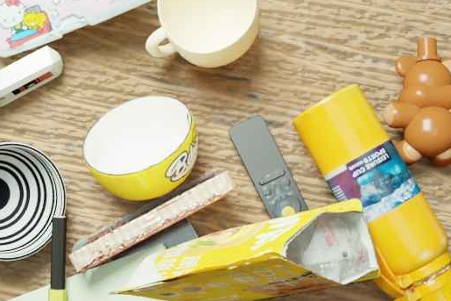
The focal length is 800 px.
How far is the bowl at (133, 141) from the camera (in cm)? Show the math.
Opposite edges: (82, 149), (197, 149)
Real span ≈ 11.7 cm
Span in the image = 197 - 82 = 115 px
Distance from the camera = focal length × real span / span in the image = 800 × 11.7 / 115 = 81.4 cm
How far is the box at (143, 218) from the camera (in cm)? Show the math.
Opposite edges: (71, 263), (230, 177)
Real span ≈ 18.6 cm
Span in the image = √((230 - 71)² + (263 - 177)²) = 181 px
Distance from the camera = focal length × real span / span in the image = 800 × 18.6 / 181 = 82.2 cm
